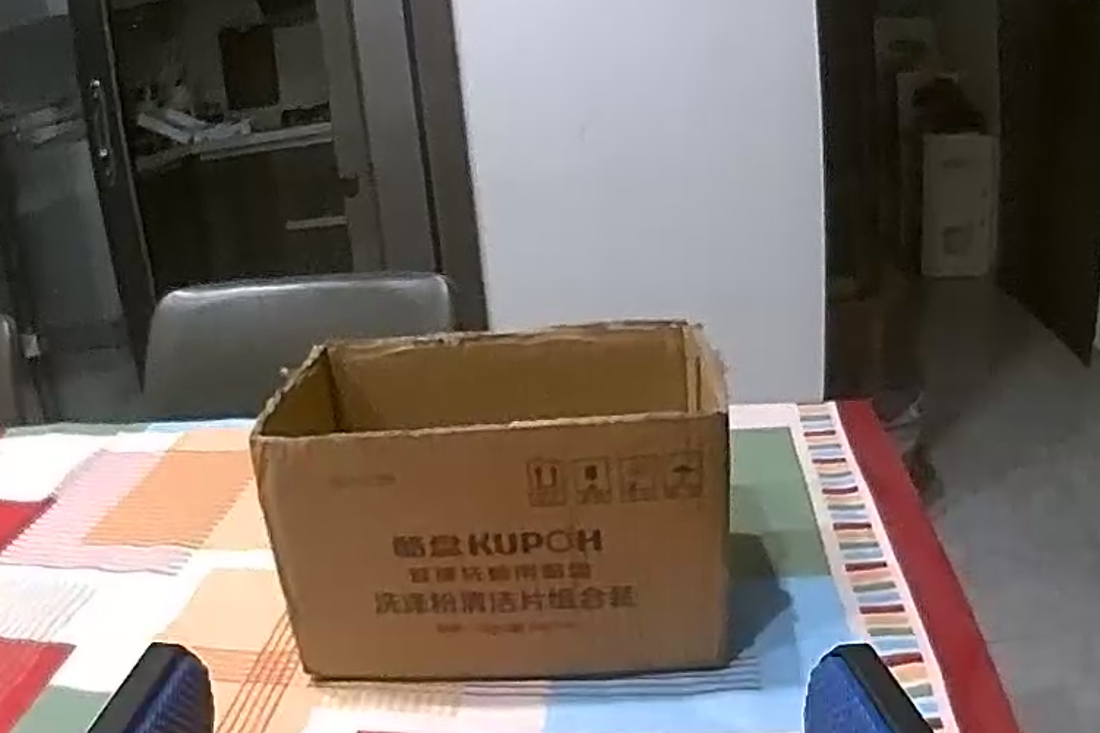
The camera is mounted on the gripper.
Prompt: Is the cardboard box at pixel 499,505 more than 600 millimeters wide, edge to edge? Write 1 for yes and 0 for no.
Response: 0

